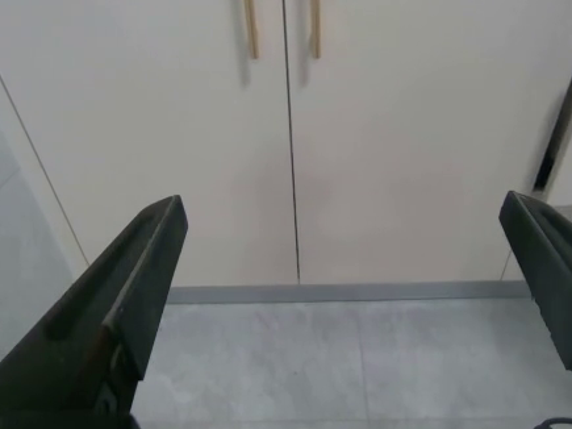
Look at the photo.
Give a pixel on the grey tiled floor, and its distance along the optical axis in m. If it isn't there, say 'n/a'.
=> (329, 365), 0.838m
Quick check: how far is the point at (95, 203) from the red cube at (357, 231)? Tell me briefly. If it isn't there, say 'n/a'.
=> n/a
Can you estimate how far the point at (409, 216) is from the point at (376, 302)? Use a full sentence.
=> Measured point to point, the point at (376, 302) and the point at (409, 216) are 0.281m apart.
